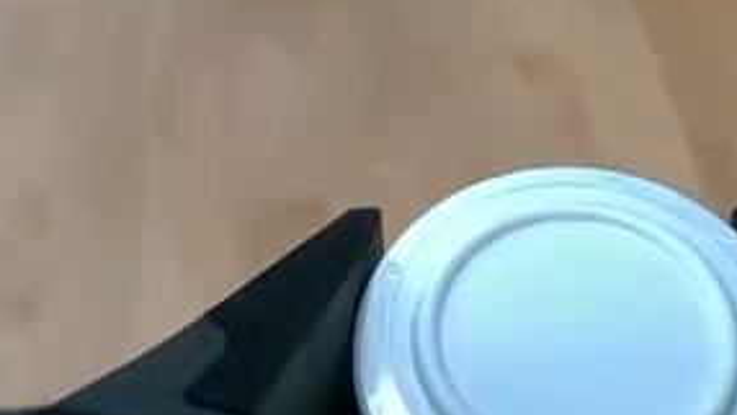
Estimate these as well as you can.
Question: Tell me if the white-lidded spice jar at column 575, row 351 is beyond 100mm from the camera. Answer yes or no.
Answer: no

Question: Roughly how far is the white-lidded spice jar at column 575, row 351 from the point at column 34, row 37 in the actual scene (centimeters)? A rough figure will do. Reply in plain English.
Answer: Straight-line distance, the white-lidded spice jar at column 575, row 351 to the point at column 34, row 37: 49cm.

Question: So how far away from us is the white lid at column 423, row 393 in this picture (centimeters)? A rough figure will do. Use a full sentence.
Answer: The z-distance from the camera to the white lid at column 423, row 393 is 8cm.

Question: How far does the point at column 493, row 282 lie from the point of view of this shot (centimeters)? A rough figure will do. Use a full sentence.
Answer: The estimated depth of the point at column 493, row 282 from the camera is 9cm.

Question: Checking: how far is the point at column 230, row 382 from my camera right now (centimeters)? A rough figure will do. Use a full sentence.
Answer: The point at column 230, row 382 lies at roughly 7cm from the camera.

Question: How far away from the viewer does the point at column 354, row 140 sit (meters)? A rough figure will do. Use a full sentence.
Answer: Along the camera's viewing axis, the point at column 354, row 140 is 0.44m out.

